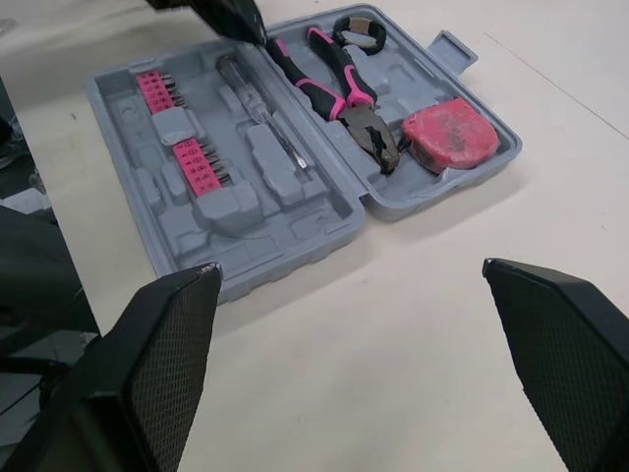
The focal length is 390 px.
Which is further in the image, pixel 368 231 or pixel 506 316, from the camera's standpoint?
pixel 368 231

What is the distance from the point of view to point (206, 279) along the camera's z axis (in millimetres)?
93

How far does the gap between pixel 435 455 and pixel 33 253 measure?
14.58 inches

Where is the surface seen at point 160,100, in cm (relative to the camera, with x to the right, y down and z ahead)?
(-11.0, -9.8, 26.7)

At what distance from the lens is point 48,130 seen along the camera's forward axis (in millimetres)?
270

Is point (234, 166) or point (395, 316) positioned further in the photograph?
point (234, 166)

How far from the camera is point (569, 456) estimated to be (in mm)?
70

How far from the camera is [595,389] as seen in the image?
6.3 centimetres

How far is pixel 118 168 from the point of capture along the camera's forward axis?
0.765 feet

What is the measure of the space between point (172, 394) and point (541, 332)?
0.072m

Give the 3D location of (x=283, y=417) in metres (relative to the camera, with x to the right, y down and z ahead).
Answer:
(-0.017, 0.086, 0.187)

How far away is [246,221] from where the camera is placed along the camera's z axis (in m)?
0.225

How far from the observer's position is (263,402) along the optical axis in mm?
190

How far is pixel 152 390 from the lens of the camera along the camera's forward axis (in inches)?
2.43

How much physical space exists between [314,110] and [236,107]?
0.183 feet

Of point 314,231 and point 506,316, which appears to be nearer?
point 506,316

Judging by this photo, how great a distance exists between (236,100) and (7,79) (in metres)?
0.184

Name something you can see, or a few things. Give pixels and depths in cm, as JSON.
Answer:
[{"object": "open grey tool case", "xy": [296, 210], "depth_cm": 23.5}]
